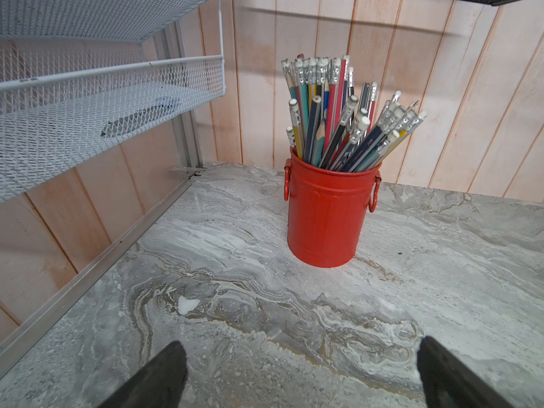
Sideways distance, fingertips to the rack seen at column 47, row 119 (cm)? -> 15.7 cm left
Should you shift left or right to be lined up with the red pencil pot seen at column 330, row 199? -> right
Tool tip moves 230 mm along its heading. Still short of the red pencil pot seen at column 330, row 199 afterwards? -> nope
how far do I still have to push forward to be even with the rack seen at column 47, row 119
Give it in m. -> about 0.099 m
